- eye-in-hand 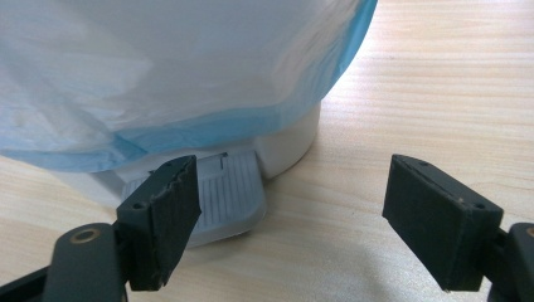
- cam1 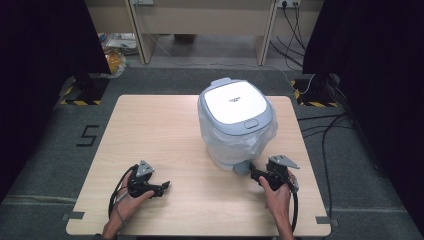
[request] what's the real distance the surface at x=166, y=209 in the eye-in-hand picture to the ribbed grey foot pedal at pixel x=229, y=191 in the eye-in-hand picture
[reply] Roughly 5.6 centimeters.
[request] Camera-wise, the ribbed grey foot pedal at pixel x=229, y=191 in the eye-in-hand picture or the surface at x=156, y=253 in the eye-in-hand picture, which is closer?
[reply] The surface at x=156, y=253 in the eye-in-hand picture.
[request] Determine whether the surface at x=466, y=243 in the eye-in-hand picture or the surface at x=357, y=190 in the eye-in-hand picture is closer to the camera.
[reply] The surface at x=466, y=243 in the eye-in-hand picture.
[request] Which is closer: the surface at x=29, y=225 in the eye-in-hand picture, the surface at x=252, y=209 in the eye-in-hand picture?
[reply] The surface at x=252, y=209 in the eye-in-hand picture.
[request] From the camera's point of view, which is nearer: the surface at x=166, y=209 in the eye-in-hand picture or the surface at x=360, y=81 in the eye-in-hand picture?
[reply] The surface at x=166, y=209 in the eye-in-hand picture.
